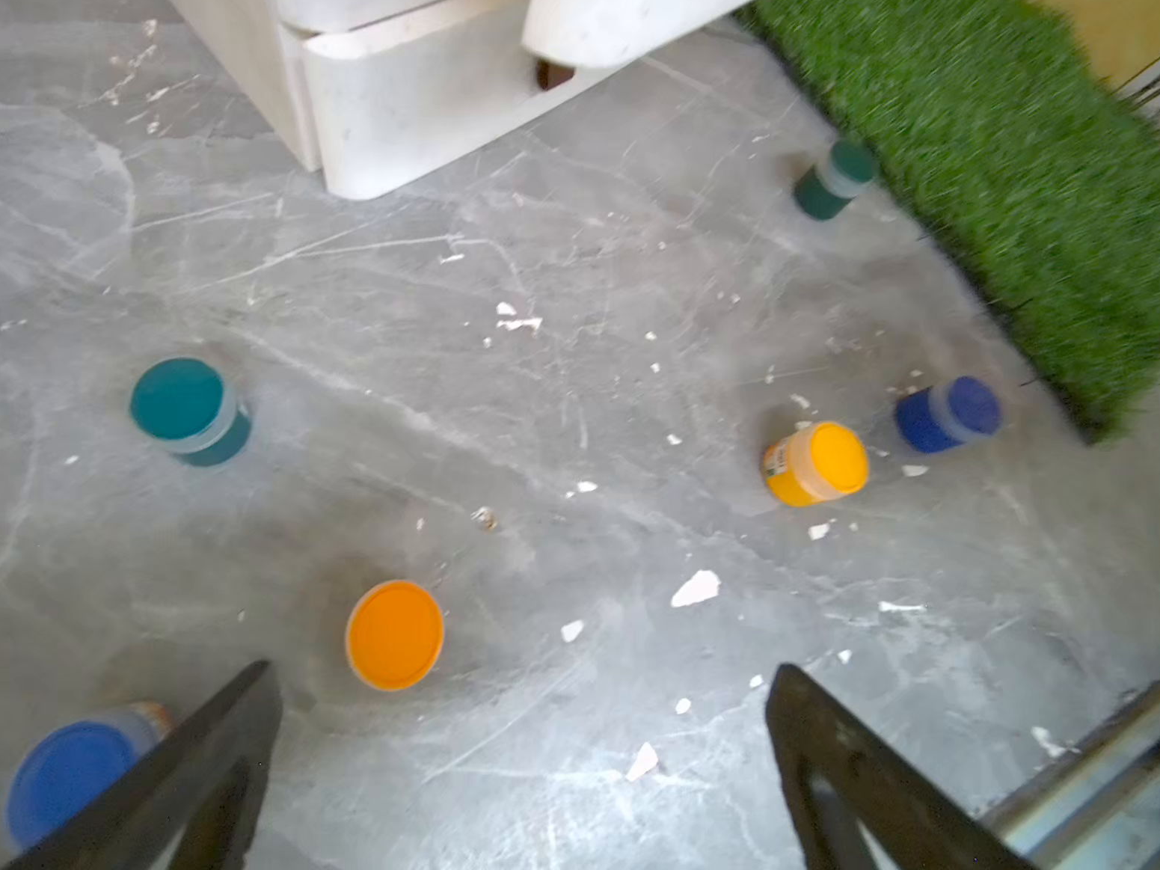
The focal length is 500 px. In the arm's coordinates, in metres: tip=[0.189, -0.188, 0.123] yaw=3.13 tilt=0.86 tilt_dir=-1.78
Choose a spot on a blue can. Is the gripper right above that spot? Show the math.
Blue can: at (948, 416)
Spot straight below the gripper: (454, 650)
Error right in the image ~ 0.254 m
Error up in the image ~ 0.103 m
Image right, in the arm's axes = (cos(yaw), sin(yaw)) = (cos(3.13), sin(3.13)) = (-1.000, 0.012)
Image up, in the arm's axes = (-sin(yaw), cos(yaw)) = (-0.012, -1.000)
Move = error right * image right + error up * image up = 0.254 * (-1.000, 0.012) + 0.103 * (-0.012, -1.000) = (-0.255, -0.100) m
Target = tip + move = (0.189, -0.188) + (-0.255, -0.100) = (-0.066, -0.288) m
Distance to move = sqrt((-0.255)**2 + (-0.100)**2) = 0.274 m
Lined up (within 0.02 m)? 0.274 >= 0.02, so no
